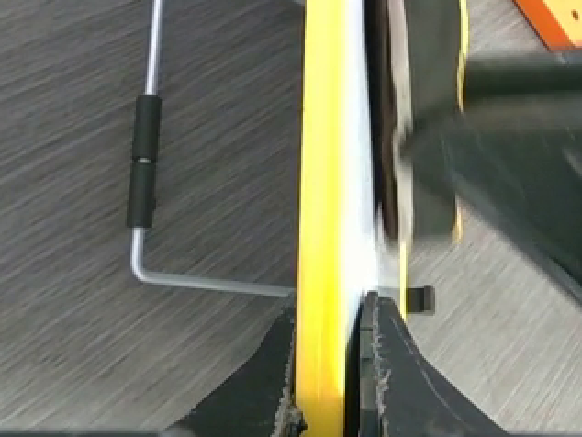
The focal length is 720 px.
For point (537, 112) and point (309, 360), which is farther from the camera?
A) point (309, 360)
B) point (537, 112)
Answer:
B
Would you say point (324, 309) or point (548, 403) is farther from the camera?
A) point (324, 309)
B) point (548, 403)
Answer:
B
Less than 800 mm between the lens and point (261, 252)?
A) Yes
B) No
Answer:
A
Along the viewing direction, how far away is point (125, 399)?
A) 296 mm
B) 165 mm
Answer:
A
